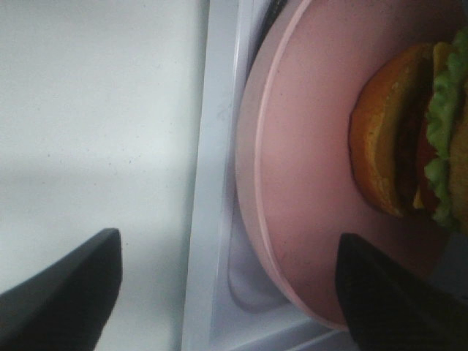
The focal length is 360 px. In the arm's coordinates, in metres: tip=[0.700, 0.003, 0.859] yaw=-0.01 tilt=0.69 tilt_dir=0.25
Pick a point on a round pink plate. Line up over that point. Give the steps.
Round pink plate: at (307, 168)
Spot straight below the gripper: (118, 192)
Error right in the picture ~ 0.078 m
Error up in the picture ~ 0.014 m
Picture right, in the arm's axes = (cos(yaw), sin(yaw)) = (cos(-0.01), sin(-0.01)) = (1.000, -0.010)
Picture up, in the arm's axes = (-sin(yaw), cos(yaw)) = (0.010, 1.000)
Move = error right * picture right + error up * picture up = 0.078 * (1.000, -0.010) + 0.014 * (0.010, 1.000) = (0.078, 0.013) m
New position = tip + move = (0.700, 0.003) + (0.078, 0.013) = (0.778, 0.016) m
Length of the move = sqrt(0.078**2 + 0.013**2) = 0.079 m
Lined up before the move (within 0.02 m)? 0.079 >= 0.02, so no
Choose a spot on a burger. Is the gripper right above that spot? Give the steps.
Burger: at (409, 140)
Spot straight below the gripper: (118, 192)
Error right in the picture ~ 0.117 m
Error up in the picture ~ 0.029 m
Picture right, in the arm's axes = (cos(yaw), sin(yaw)) = (cos(-0.01), sin(-0.01)) = (1.000, -0.010)
Picture up, in the arm's axes = (-sin(yaw), cos(yaw)) = (0.010, 1.000)
Move = error right * picture right + error up * picture up = 0.117 * (1.000, -0.010) + 0.029 * (0.010, 1.000) = (0.117, 0.028) m
New position = tip + move = (0.700, 0.003) + (0.117, 0.028) = (0.817, 0.031) m
Length of the move = sqrt(0.117**2 + 0.028**2) = 0.120 m
Lined up (within 0.02 m)? 0.120 >= 0.02, so no
